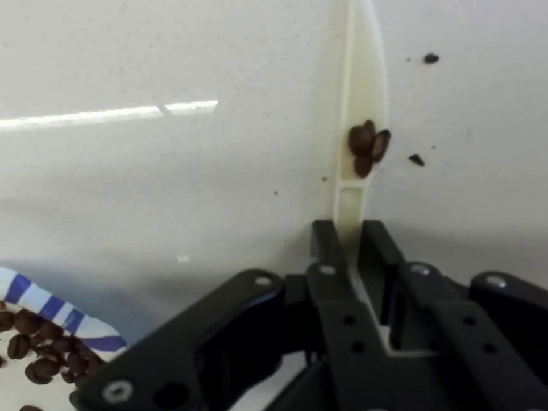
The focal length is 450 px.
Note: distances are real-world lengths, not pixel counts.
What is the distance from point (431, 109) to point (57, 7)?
126 mm

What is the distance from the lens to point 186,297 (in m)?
0.179

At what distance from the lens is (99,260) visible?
17.1 cm

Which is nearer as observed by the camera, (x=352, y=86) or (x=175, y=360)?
(x=175, y=360)

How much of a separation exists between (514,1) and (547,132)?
46 millimetres

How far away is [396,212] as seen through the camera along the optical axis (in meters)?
0.170

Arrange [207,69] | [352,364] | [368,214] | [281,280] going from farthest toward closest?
[368,214]
[207,69]
[281,280]
[352,364]

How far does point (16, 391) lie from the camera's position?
0.621ft

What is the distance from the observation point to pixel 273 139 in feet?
0.517

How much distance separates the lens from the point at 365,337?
0.092m

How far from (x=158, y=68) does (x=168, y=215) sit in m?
0.052

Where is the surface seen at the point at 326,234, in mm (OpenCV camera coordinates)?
(17, 10, 153)

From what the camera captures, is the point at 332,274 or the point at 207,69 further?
the point at 207,69

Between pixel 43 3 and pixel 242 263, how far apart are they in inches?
4.33

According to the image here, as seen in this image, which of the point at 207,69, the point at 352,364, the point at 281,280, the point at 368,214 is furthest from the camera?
the point at 368,214

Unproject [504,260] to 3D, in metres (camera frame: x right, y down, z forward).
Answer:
(0.090, 0.021, 0.179)

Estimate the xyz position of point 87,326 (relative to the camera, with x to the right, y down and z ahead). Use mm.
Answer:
(-58, 38, 140)

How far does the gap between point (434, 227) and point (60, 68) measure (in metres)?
0.143

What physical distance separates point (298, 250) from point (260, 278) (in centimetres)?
5.6

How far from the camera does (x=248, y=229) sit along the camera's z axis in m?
0.170

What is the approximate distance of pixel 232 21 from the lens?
0.143 metres

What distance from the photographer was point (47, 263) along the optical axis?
0.561ft

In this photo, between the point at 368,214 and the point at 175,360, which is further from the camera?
the point at 368,214
